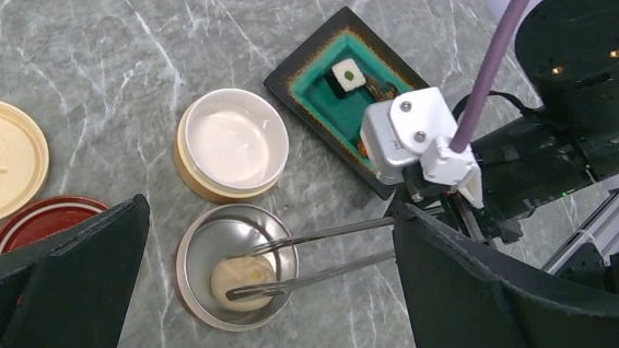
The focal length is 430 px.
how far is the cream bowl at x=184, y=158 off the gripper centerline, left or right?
Left 9.5 centimetres.

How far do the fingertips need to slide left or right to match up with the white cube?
Right 8.1 centimetres.

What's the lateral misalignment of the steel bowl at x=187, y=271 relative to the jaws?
Left 8.7 centimetres.

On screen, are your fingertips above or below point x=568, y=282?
Above.

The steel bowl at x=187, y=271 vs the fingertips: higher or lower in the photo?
Lower.

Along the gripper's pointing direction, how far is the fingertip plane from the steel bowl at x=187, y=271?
9.0 centimetres.

